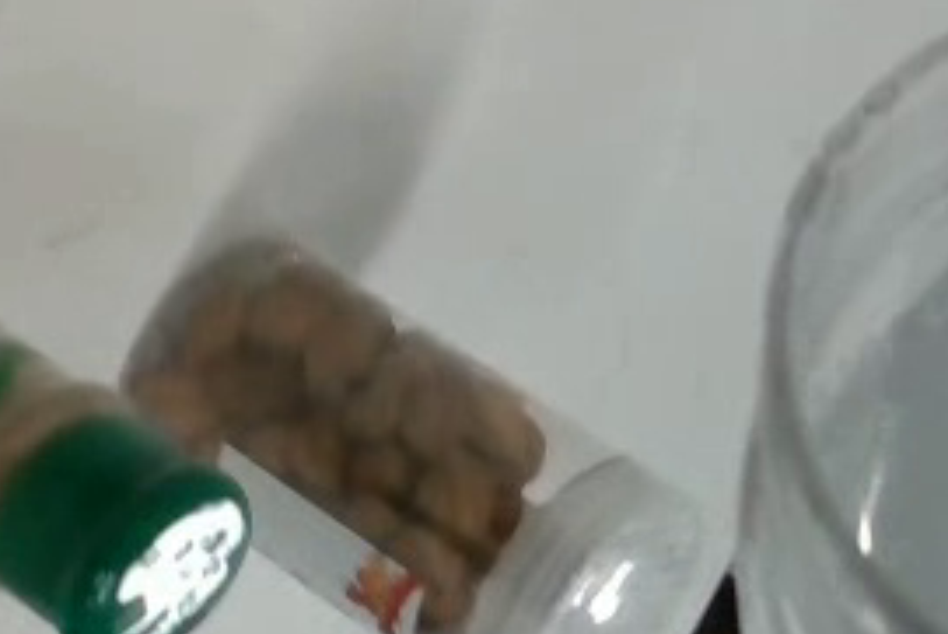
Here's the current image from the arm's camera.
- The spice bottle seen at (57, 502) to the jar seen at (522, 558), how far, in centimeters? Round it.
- I get 13 centimeters.
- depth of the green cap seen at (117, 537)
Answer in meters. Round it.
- About 0.33 meters from the camera.
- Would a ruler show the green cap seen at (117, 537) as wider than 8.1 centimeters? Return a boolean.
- False
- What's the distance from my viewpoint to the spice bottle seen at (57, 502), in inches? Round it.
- Its depth is about 13 inches.
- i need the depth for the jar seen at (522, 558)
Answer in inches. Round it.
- Depth: 17 inches.
